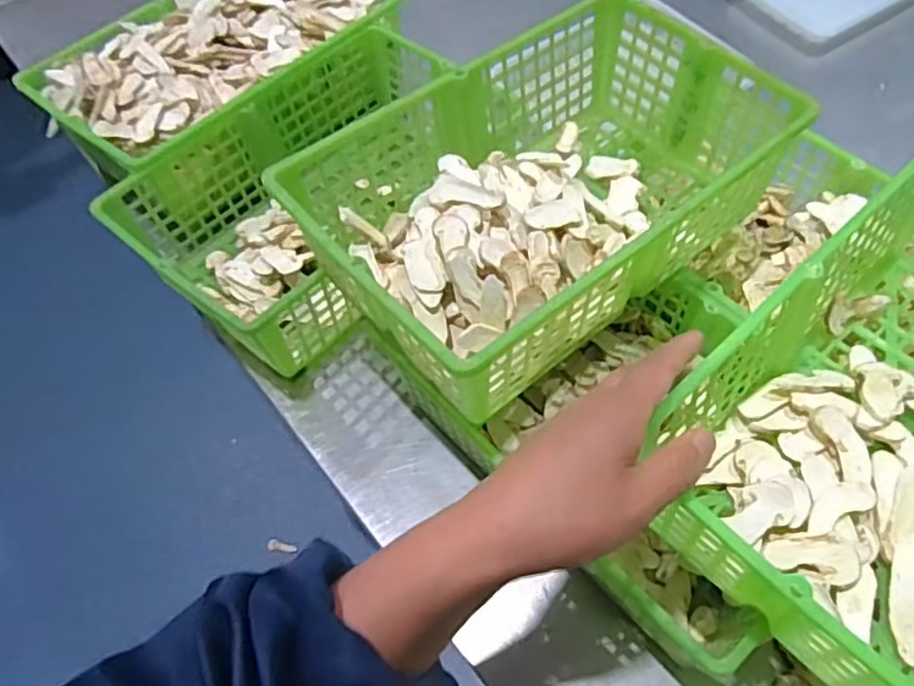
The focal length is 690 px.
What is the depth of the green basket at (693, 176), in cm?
51.3
